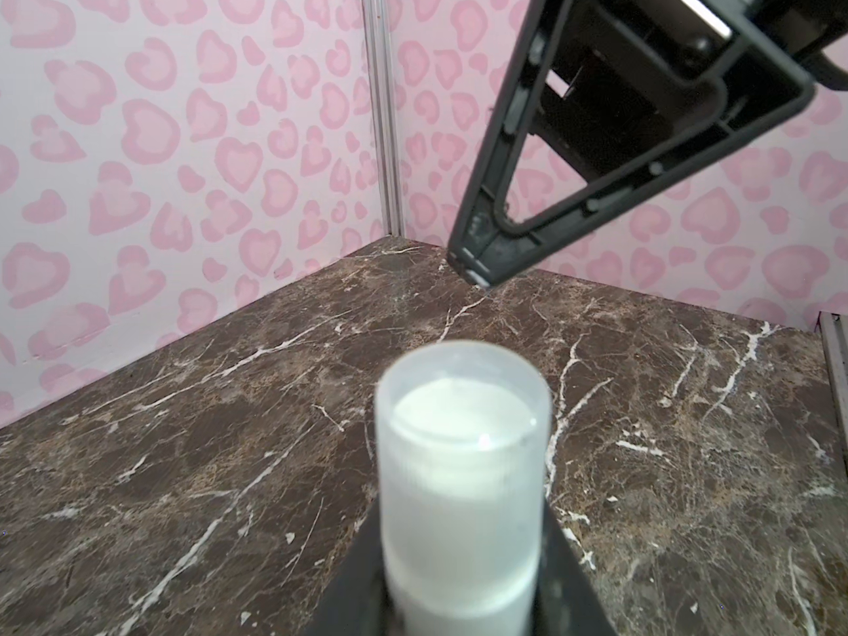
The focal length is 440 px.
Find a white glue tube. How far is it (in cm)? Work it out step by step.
Location: (463, 583)
Edges: (380, 496), (542, 496)
Size in pixels = 542 − 380 = 162 px
Physical size ≈ 2.3 cm
Depth = focal length × physical size ÷ size in pixels = 440 × 2.3 ÷ 162 = 6.2 cm
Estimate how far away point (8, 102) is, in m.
0.44
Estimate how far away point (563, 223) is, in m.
0.11
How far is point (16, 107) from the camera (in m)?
0.45
